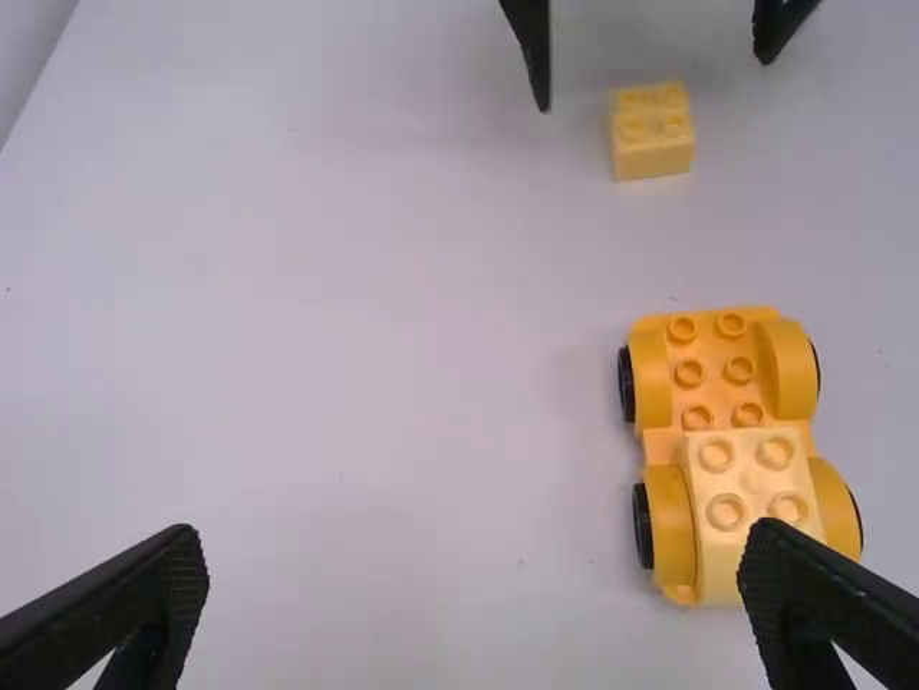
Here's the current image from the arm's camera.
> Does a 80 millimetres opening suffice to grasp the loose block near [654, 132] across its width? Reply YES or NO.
YES
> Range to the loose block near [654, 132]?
23.5 centimetres
